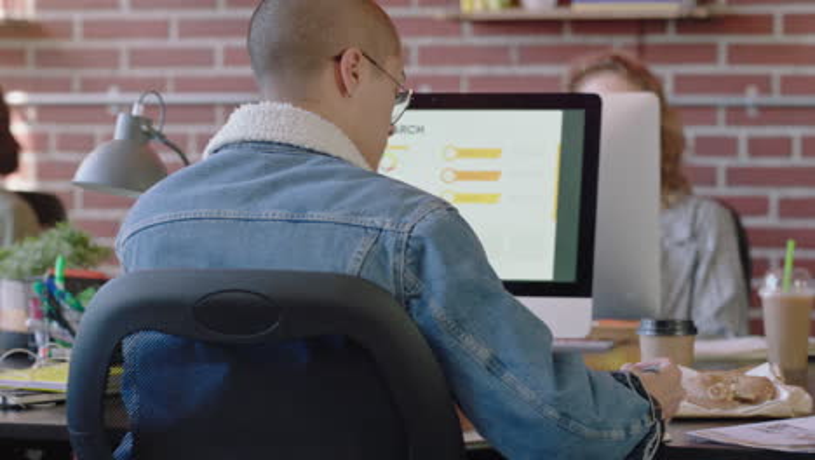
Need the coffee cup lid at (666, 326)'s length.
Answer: about 0.09 m
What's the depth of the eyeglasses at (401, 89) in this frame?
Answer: about 2.73 m
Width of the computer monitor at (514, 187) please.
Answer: about 0.43 m
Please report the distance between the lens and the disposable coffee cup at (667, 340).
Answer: about 3.02 m
